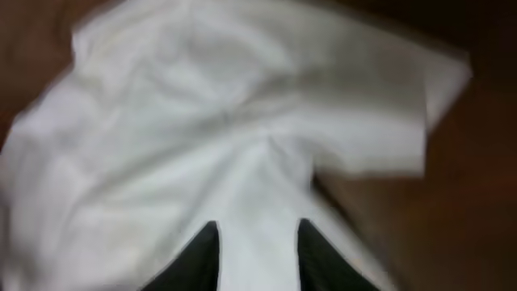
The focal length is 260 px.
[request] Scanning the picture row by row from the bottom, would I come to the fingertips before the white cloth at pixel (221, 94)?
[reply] Yes.
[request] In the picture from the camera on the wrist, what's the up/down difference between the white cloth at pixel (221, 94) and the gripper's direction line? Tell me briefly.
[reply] 2 cm up in the tool frame.
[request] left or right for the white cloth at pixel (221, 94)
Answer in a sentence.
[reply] I'm going with left.
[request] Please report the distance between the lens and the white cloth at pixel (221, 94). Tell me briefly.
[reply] Roughly 22 cm.
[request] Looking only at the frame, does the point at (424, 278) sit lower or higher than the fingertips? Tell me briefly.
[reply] The point at (424, 278) is lower in the frame.
